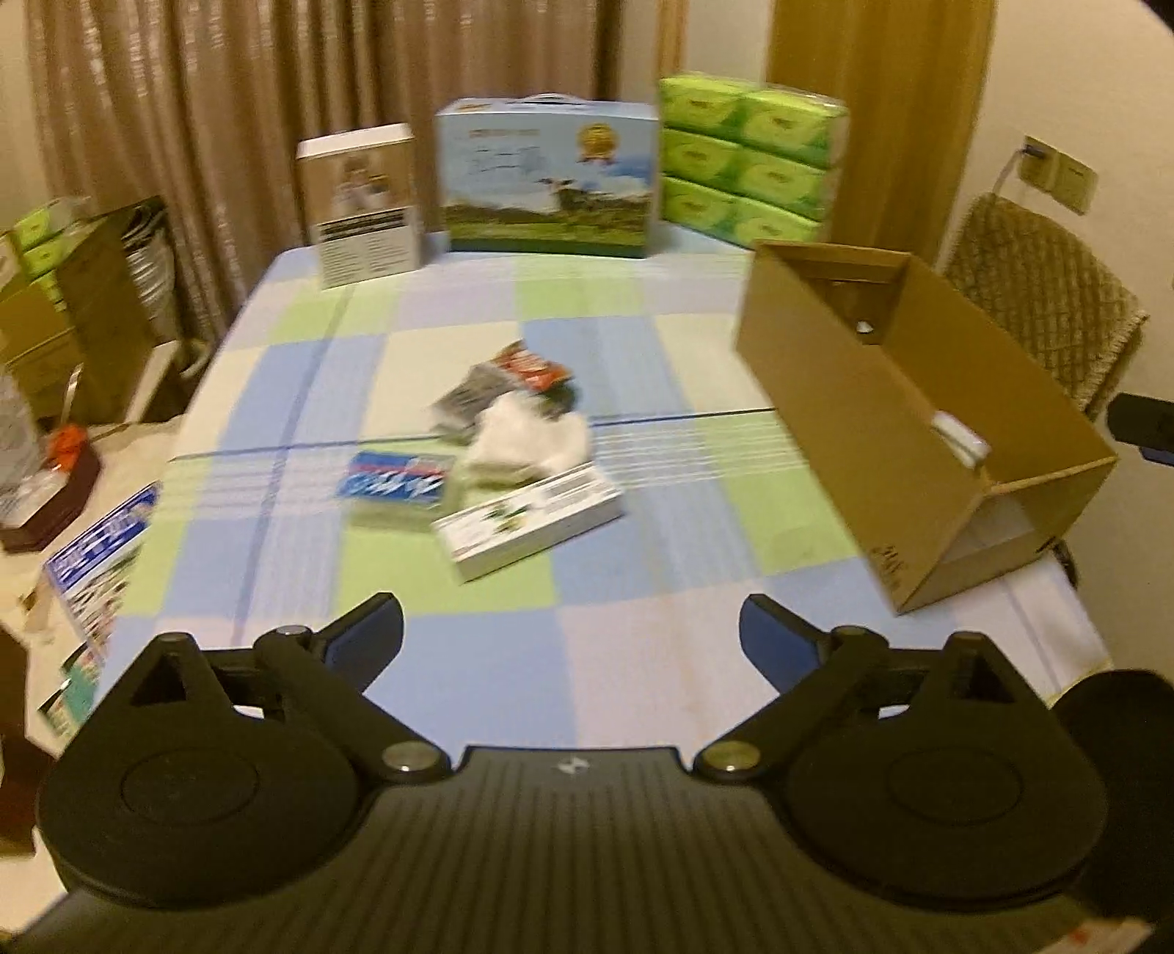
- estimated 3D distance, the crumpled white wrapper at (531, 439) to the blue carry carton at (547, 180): 42.2 cm
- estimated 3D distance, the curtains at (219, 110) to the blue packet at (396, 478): 151.1 cm
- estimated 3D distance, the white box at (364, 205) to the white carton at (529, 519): 48.0 cm
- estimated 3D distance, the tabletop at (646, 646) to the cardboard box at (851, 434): 22.3 cm
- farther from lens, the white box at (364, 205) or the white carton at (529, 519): The white box
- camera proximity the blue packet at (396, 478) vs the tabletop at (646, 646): The tabletop
